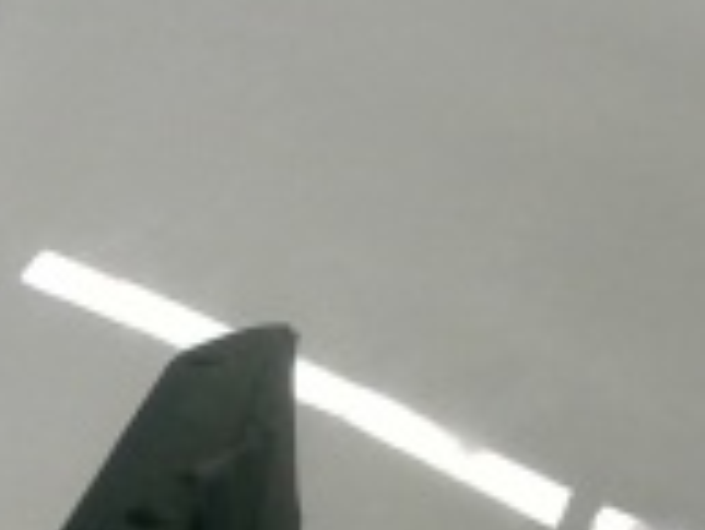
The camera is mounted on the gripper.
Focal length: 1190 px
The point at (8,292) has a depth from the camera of 6.9 in.
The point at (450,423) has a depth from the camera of 5.9 in.
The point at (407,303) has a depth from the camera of 6.3 in.
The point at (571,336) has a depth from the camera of 6.0 in.
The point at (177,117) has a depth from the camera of 7.3 in.
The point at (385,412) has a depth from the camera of 6.0 in.
